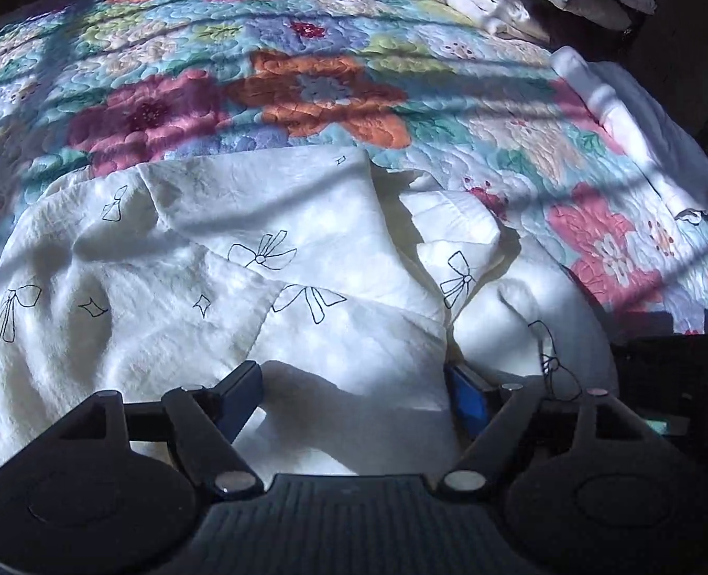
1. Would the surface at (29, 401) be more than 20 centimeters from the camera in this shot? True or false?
False
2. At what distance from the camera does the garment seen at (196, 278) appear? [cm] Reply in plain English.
I'd say 18.0 centimeters.
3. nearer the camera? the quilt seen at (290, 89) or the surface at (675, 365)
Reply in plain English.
Looks like the surface at (675, 365).
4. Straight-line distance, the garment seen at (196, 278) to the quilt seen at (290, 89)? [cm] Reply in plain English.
Somewhere around 23.8 centimeters.
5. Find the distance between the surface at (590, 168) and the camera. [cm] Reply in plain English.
Looks like 38.0 centimeters.
